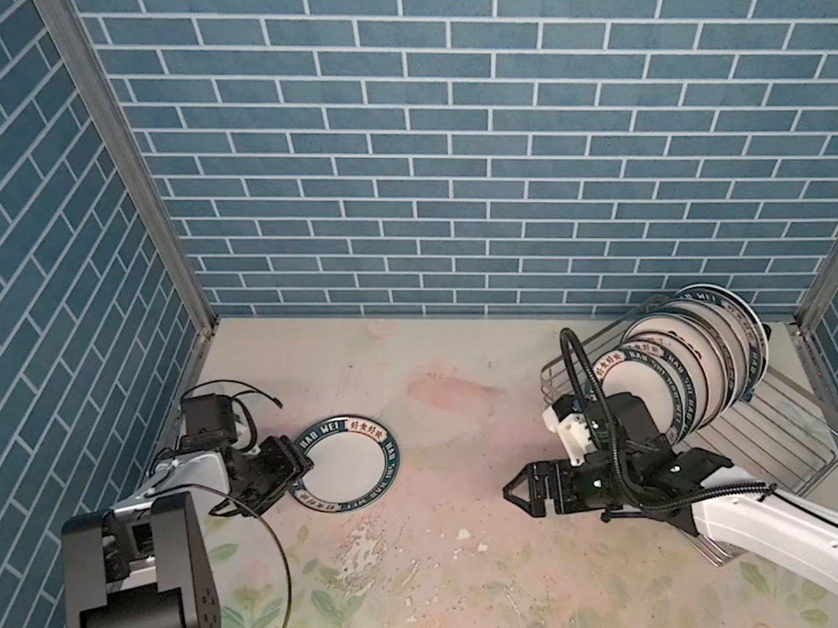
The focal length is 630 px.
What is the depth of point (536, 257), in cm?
115.6
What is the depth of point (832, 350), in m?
1.203
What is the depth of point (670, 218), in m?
1.093
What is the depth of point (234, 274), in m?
1.196
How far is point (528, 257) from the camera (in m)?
1.159
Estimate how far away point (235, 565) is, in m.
0.924
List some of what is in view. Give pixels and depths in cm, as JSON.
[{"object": "rearmost plate in rack", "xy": [712, 287], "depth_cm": 100.6}]
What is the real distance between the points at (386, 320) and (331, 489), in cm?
39.1
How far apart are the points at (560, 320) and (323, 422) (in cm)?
50.2
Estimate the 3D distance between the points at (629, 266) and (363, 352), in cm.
52.4
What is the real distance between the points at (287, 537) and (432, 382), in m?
0.360
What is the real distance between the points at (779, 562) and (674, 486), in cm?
11.3
